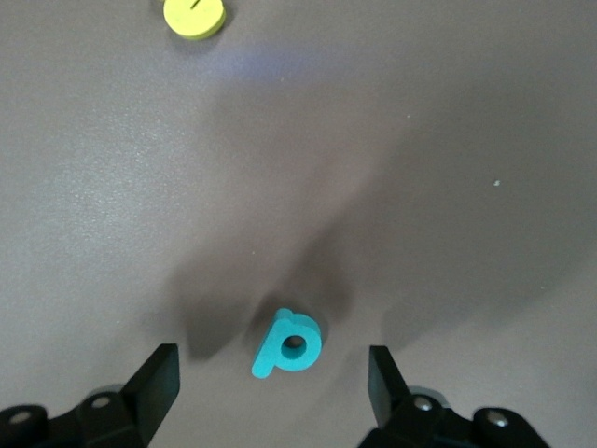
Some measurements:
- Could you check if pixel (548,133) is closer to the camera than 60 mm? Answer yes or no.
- No
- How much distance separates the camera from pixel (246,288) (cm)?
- Estimated at 15.5 cm.
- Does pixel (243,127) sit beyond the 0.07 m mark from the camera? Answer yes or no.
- Yes
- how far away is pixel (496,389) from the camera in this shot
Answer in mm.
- 177 mm.
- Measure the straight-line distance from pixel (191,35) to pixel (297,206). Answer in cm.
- 7.1 cm or so.
